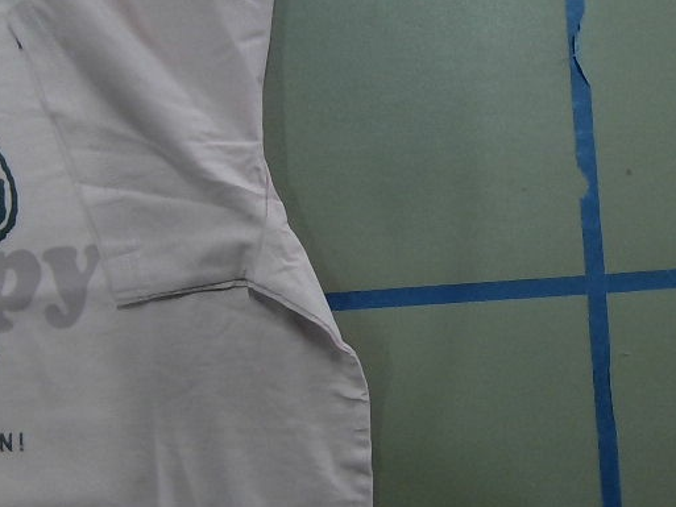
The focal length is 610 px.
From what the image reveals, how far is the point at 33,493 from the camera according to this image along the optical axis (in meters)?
0.335

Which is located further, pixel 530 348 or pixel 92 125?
pixel 92 125

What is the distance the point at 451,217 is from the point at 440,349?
0.229 feet

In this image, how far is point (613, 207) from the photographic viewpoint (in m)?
0.311

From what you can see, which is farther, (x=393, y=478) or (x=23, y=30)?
(x=23, y=30)

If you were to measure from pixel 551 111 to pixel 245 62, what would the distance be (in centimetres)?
16.6

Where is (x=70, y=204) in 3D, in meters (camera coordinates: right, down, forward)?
(-0.145, -0.027, 0.341)

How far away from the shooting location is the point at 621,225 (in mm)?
310

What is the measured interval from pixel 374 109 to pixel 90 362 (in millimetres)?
204

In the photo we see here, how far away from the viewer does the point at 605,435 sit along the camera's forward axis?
30.8cm

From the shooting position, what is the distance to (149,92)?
33.8 centimetres

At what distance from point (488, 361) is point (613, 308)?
0.070m

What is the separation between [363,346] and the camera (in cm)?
32.3

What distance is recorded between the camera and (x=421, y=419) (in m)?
0.319

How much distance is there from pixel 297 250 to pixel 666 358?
7.84 inches

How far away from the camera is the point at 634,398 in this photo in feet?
1.007

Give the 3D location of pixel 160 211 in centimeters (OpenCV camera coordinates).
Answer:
(-9.6, -2.3, 33.5)

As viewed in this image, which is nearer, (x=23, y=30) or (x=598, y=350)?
(x=598, y=350)

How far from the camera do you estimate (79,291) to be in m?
0.337

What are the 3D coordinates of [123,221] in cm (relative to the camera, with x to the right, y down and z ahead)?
(-11.6, -1.7, 33.6)

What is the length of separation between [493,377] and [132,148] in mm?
230
